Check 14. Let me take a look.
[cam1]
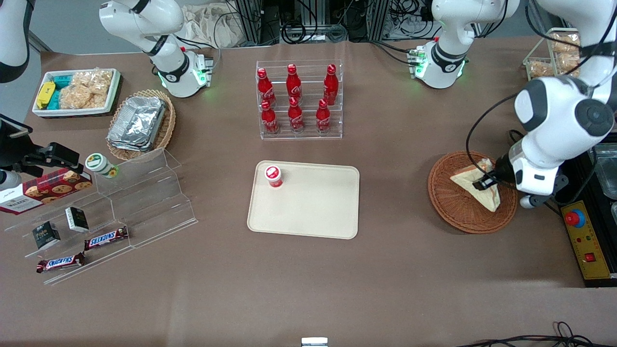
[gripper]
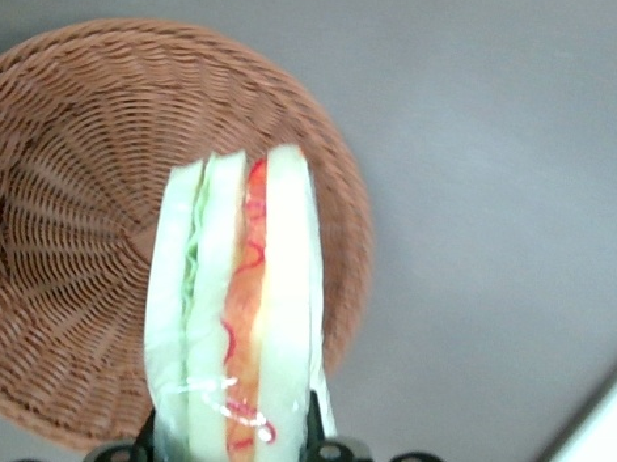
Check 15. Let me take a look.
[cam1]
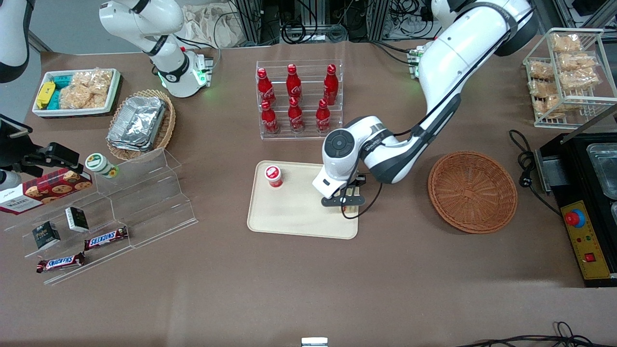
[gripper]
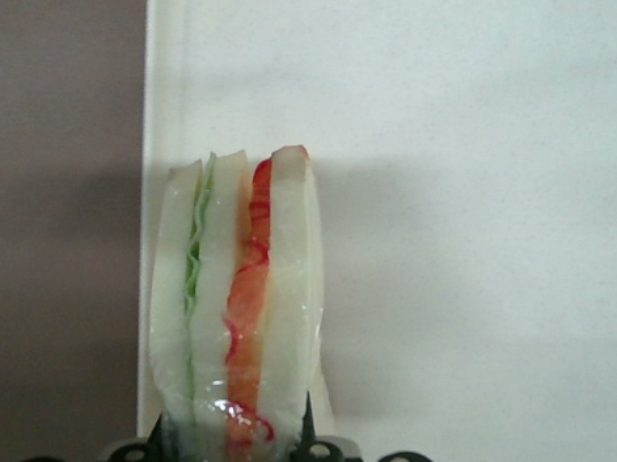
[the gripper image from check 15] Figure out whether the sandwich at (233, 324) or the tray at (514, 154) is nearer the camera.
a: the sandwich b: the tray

a: the sandwich

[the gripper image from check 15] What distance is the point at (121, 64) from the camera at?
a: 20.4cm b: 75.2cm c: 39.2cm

a: 20.4cm

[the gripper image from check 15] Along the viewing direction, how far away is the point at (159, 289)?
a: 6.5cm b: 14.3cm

b: 14.3cm

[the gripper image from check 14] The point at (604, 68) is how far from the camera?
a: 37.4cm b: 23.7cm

a: 37.4cm

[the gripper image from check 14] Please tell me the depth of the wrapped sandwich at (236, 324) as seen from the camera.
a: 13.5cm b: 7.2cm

a: 13.5cm

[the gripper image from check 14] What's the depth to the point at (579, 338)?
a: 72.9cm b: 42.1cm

b: 42.1cm

